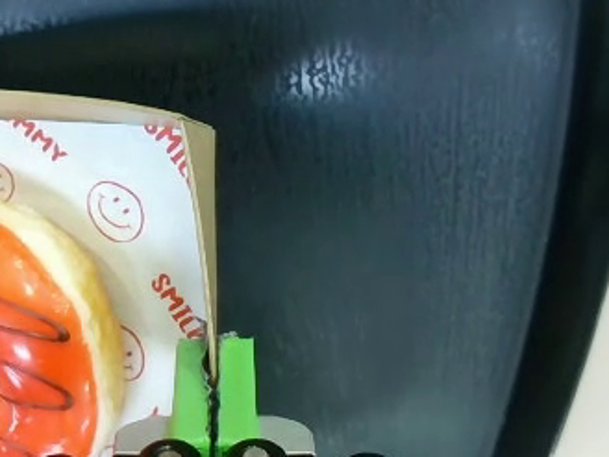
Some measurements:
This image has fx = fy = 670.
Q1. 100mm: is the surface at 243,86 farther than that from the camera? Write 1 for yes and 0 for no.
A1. 1

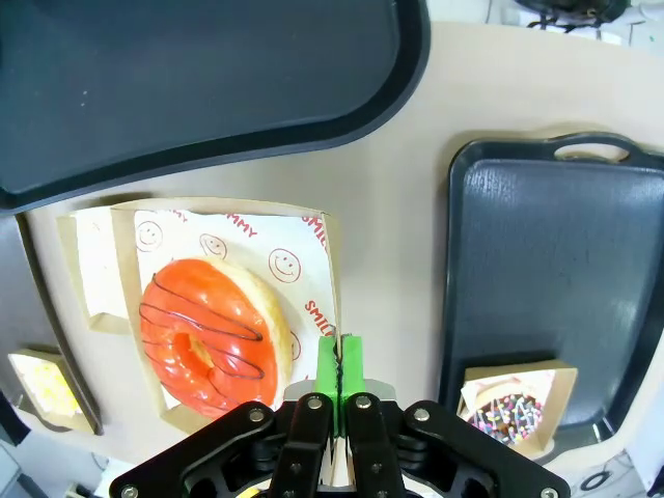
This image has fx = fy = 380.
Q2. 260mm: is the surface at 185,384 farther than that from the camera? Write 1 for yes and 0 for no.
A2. 0

